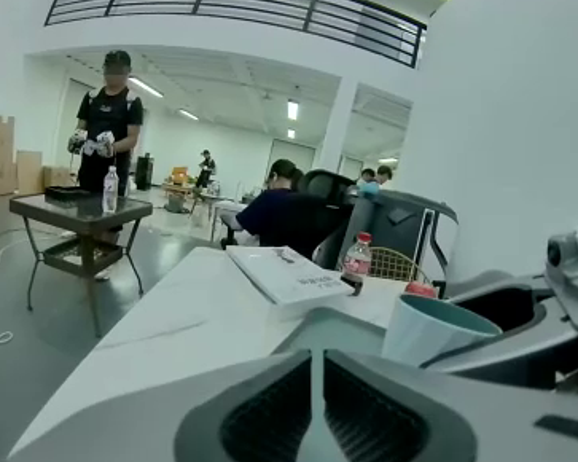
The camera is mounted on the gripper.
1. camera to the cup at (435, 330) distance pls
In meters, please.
0.121 meters.
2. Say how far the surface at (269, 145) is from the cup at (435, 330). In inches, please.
203.4 inches.
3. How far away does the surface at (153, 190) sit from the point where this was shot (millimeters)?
4953 millimeters.
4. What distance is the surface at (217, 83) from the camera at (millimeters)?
3851 millimeters.
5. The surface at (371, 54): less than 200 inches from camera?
Yep.
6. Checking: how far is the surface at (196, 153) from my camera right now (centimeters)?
498.9 centimeters.
